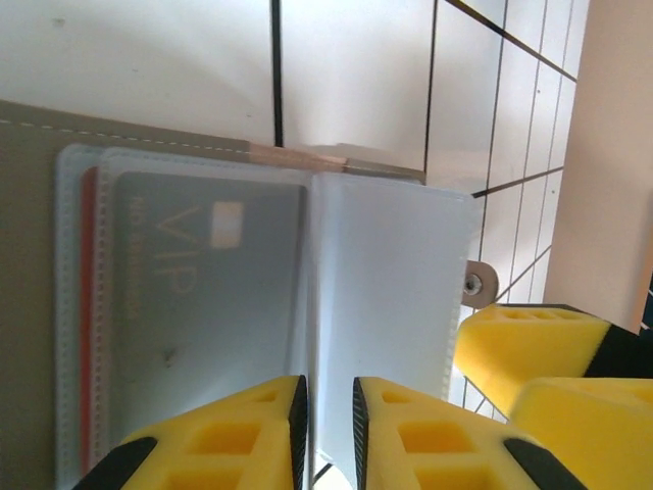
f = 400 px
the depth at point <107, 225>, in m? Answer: 0.080 metres.
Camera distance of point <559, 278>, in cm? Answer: 56.7 centimetres from the camera.
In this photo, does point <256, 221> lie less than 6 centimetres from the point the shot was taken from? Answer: no
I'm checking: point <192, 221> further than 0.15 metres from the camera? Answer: no
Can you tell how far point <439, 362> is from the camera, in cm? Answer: 11.2 centimetres, roughly.
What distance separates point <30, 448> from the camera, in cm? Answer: Somewhere near 7.8 centimetres.
